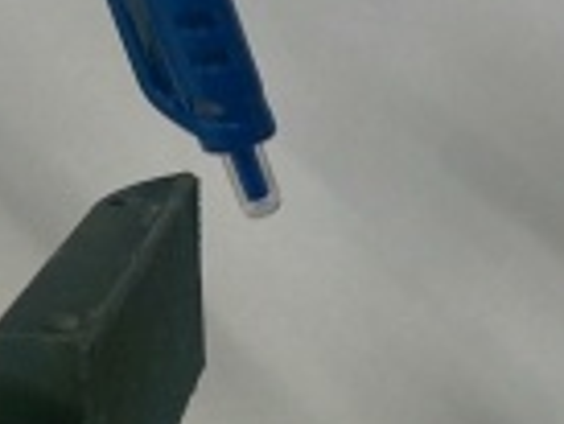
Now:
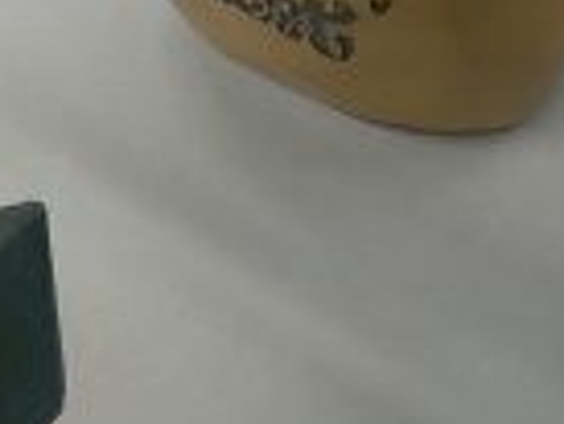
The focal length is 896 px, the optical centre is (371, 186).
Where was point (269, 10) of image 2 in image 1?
out of view
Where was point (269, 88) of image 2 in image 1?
out of view
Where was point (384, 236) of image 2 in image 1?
out of view
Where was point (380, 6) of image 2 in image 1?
out of view
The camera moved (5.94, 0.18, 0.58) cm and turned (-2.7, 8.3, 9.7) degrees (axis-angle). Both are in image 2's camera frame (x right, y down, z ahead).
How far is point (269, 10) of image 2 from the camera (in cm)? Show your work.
In image 1: out of view, so can't triangulate
Depth: about 12.9 cm
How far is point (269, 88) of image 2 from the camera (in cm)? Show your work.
In image 1: out of view, so can't triangulate
Depth: about 16.1 cm
